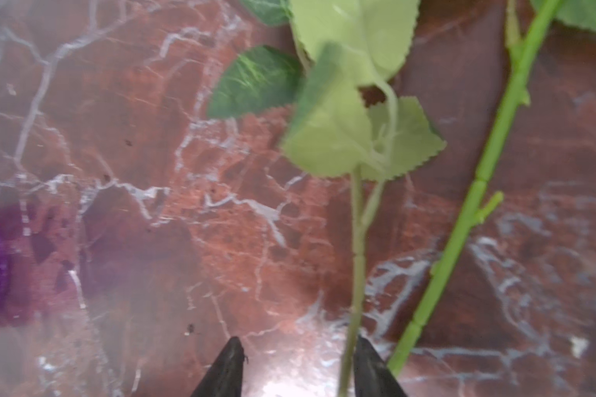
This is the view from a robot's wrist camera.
To be level with the thin leafy stem at pixel [357, 255], the gripper must still advance 2.9 cm.
Lining my fingers up with the thin leafy stem at pixel [357, 255] takes a sideways move of 2.6 cm right.
The up/down offset of the thin leafy stem at pixel [357, 255] from the tool axis, in the gripper's frame, is 1.7 cm up.
